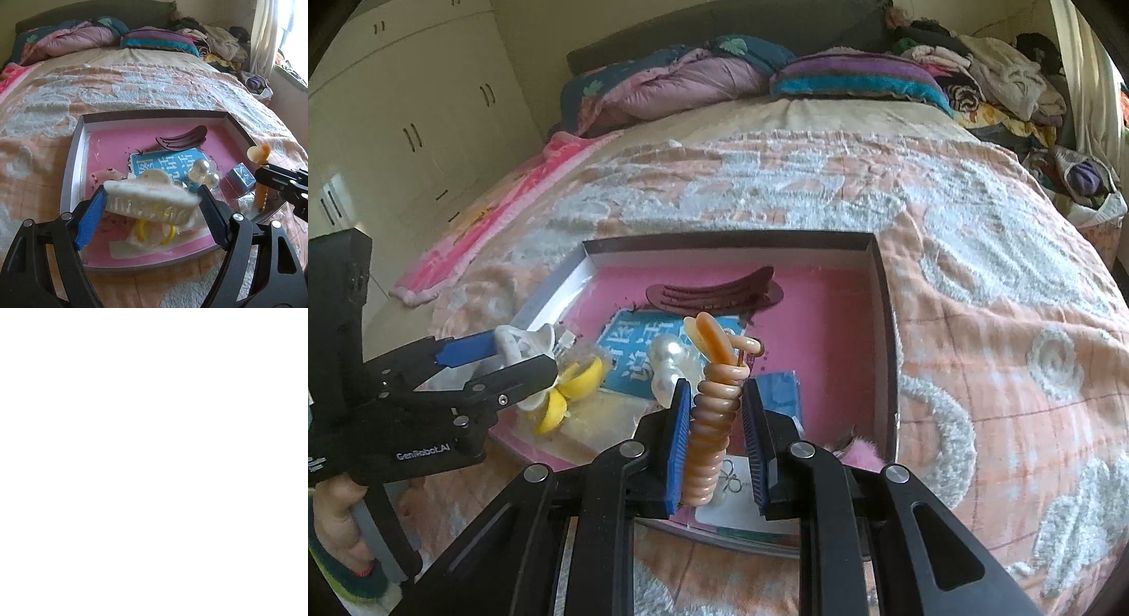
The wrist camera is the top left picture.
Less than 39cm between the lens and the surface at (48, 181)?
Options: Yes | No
Yes
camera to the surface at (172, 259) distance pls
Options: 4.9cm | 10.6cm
10.6cm
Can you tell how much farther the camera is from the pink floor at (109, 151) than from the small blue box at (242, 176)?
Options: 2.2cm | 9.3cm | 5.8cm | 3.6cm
3.6cm
